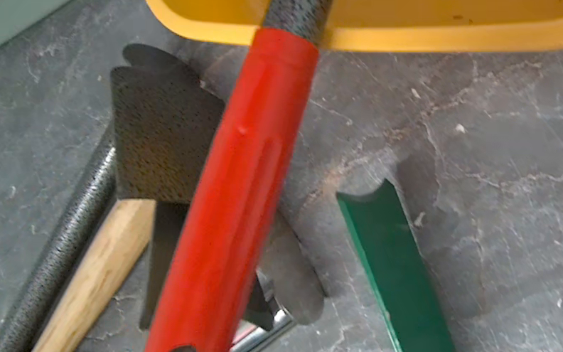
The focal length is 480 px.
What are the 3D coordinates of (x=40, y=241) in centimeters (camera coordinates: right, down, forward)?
(-17.0, 4.1, 42.4)

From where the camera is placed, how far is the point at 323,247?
0.888 feet

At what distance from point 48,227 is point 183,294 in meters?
0.28

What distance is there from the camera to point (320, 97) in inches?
10.73

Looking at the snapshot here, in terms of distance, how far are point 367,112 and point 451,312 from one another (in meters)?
0.10

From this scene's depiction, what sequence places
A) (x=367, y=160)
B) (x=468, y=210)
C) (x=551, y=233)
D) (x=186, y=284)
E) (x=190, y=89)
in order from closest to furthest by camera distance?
1. (x=186, y=284)
2. (x=551, y=233)
3. (x=468, y=210)
4. (x=367, y=160)
5. (x=190, y=89)

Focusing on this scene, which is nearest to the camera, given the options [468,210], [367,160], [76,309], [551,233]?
[551,233]

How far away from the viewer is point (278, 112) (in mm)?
171

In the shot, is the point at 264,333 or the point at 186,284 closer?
the point at 186,284

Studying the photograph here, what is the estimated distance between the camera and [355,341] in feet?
0.85

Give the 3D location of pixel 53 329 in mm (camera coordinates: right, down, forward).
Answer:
(-136, 87, 365)

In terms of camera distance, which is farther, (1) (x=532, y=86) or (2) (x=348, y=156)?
(2) (x=348, y=156)

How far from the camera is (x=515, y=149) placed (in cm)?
20.5

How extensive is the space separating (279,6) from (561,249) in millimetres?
153

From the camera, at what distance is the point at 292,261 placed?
0.874ft

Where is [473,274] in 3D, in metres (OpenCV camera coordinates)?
(0.091, 0.044, 0.218)

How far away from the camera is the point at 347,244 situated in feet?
0.86

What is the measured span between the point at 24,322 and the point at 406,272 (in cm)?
28.3

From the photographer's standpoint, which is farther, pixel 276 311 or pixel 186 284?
pixel 276 311

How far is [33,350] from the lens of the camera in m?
0.39

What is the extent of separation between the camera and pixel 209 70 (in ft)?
1.07

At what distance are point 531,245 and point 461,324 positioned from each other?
0.160 ft

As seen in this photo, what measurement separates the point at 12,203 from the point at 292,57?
1.142 feet
